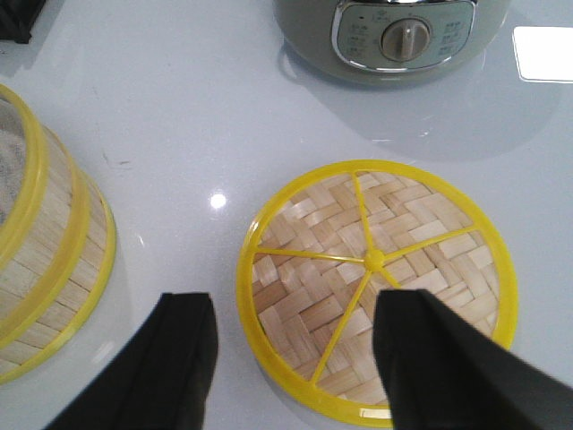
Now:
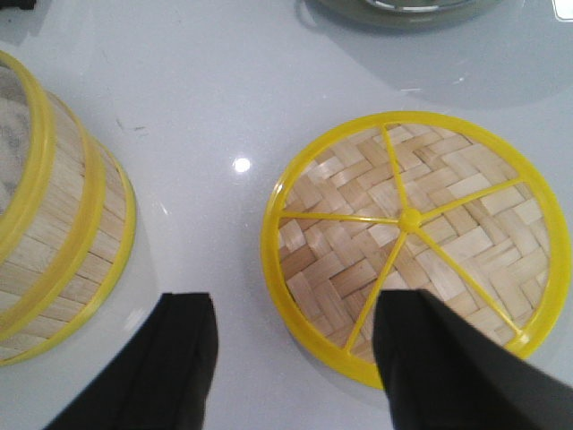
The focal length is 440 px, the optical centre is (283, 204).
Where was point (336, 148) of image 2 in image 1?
[310, 190]
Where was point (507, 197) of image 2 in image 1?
[462, 243]
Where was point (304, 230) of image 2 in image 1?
[278, 266]
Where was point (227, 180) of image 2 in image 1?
[206, 216]
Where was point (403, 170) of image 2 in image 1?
[370, 214]
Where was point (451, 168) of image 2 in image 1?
[413, 214]
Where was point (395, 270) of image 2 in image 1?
[360, 307]
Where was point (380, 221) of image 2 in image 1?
[347, 260]
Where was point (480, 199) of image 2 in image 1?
[438, 243]
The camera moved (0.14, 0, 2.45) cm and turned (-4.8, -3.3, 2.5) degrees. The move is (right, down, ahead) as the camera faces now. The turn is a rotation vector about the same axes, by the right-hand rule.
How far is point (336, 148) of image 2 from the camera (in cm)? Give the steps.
In image 1: (310, 190)
Lens distortion: small
Corrected for the turn = (310, 190) rotated by (4.8, 3.3, -2.5) degrees = (334, 151)
Shift in y = 151 - 148 = 3 px, too small to triangulate
Depth ≈ 36.6 cm
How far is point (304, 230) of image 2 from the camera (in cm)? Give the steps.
In image 1: (278, 266)
Lens distortion: small
Corrected for the turn = (278, 266) rotated by (4.8, 3.3, -2.5) degrees = (305, 228)
Shift in y = 228 - 230 = -2 px, too small to triangulate
Depth ≈ 33.7 cm
